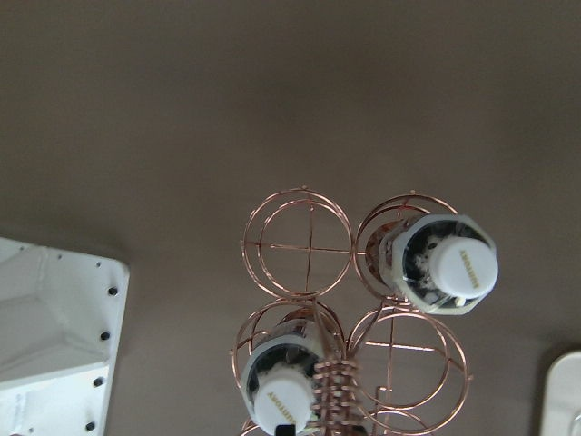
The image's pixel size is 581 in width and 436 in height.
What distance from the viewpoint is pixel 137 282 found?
20.88 inches

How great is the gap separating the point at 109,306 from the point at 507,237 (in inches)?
18.24

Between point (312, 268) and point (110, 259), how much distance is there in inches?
9.94

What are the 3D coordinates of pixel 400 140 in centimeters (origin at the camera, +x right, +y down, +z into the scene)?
(12.3, -9.0, 47.3)

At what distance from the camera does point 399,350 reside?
473 mm

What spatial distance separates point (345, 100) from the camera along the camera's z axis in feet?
1.591

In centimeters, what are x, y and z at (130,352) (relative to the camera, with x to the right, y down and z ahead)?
(-20.3, 16.7, 53.3)

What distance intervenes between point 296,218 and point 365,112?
145 millimetres

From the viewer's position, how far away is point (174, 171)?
20.61 inches

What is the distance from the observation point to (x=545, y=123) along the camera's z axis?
446mm

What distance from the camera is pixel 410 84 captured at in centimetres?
47.1

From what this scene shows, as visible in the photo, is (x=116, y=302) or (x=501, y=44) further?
(x=116, y=302)

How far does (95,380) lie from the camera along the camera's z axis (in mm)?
529

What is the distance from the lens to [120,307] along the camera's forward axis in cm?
51.2

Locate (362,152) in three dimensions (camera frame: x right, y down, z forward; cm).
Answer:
(8.2, -7.8, 48.1)

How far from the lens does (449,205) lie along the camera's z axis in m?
0.462

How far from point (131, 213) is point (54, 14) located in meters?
0.287

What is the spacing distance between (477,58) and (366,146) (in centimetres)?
15.0

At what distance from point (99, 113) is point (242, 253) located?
0.860 feet

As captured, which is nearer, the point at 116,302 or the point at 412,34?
the point at 412,34

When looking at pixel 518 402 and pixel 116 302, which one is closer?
pixel 518 402
